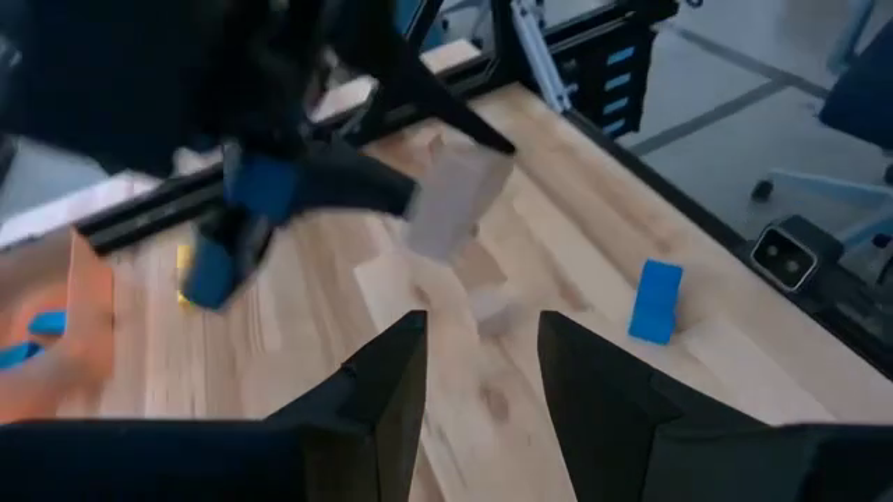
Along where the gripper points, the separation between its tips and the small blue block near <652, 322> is two hundred twenty millimetres.
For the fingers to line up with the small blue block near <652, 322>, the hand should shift one hundred forty-nine millimetres to the right.
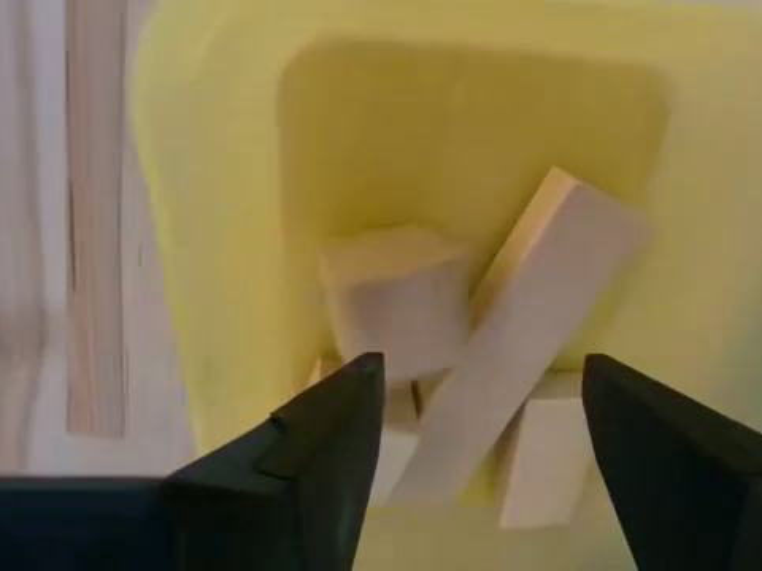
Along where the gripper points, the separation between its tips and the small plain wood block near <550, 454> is forty-nine millimetres.
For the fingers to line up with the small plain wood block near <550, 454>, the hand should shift twenty-five millimetres to the right.
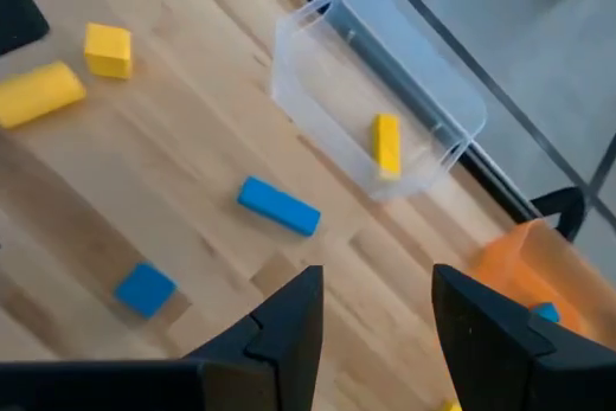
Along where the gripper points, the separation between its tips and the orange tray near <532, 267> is three hundred twenty millimetres.
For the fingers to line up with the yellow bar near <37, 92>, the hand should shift two hundred forty-eight millimetres to the left.
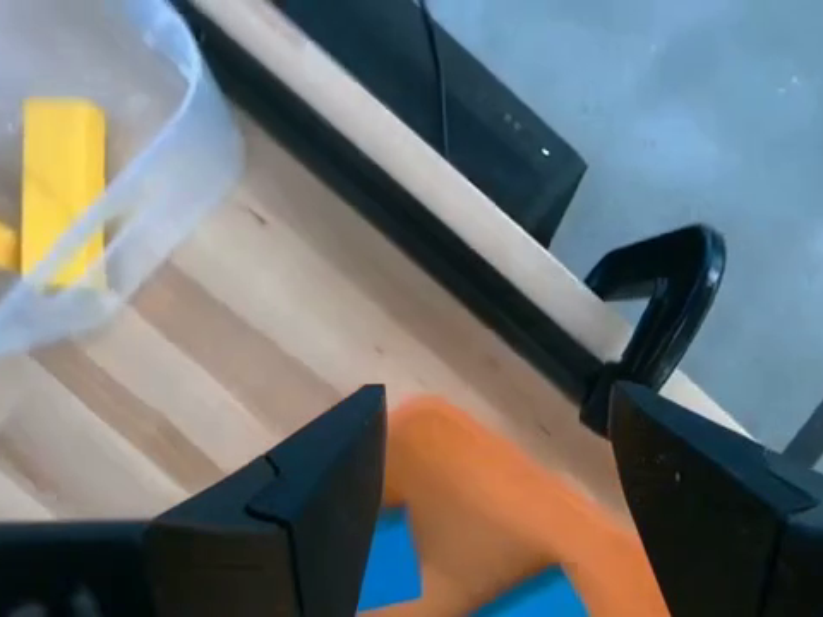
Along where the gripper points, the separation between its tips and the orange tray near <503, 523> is one hundred seven millimetres.
